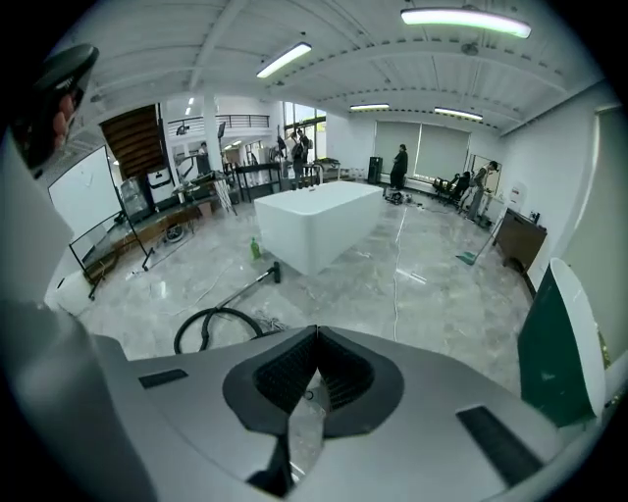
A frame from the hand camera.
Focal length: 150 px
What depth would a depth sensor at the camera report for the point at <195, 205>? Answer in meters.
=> 2.75 metres
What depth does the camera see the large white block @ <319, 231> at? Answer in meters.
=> 1.14 metres
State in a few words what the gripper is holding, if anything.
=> Nothing; it looks empty.
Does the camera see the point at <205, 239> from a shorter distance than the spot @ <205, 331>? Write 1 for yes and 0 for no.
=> 0
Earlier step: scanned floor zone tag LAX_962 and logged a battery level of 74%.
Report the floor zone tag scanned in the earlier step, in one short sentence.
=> The floor zone tag scanned was LAX_962.
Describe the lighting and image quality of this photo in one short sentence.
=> The room is brightly lit by ceiling lights, and the wide fisheye view is slightly soft with dark corners.
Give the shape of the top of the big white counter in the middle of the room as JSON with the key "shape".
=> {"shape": "rectangle with rounded corners"}
